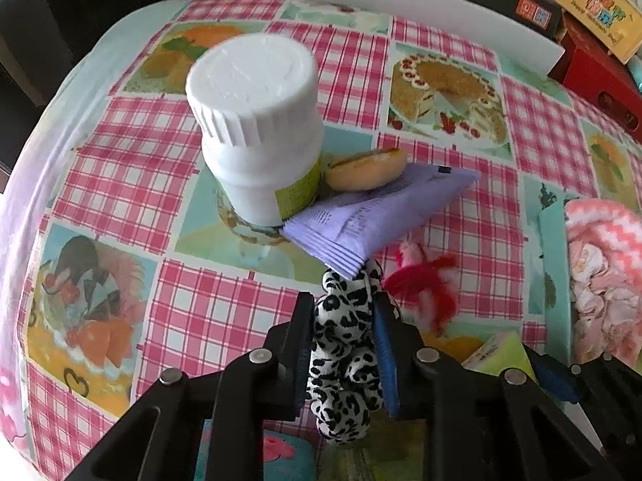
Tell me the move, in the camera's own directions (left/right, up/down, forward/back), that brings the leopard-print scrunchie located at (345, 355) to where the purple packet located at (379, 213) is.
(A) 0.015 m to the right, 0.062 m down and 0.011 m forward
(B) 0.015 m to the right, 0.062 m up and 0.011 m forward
B
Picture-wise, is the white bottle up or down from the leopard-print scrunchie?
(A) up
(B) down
A
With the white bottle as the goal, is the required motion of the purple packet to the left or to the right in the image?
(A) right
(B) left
B
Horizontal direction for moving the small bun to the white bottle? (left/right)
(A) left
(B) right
A
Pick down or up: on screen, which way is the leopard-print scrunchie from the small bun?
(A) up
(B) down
B
